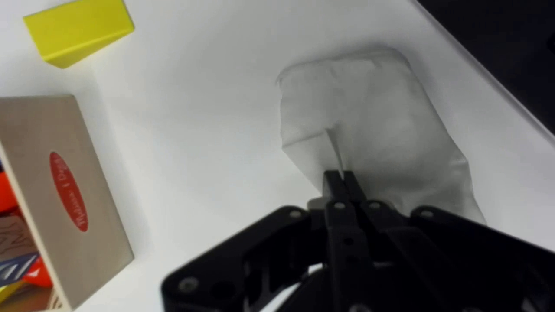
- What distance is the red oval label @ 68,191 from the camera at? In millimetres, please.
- 205 millimetres
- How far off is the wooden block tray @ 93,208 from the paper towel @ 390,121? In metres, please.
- 0.20 metres
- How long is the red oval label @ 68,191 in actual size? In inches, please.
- 2 inches
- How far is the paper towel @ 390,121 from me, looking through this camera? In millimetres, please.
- 169 millimetres
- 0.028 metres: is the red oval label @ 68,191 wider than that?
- no
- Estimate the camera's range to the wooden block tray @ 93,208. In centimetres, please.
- 22 centimetres
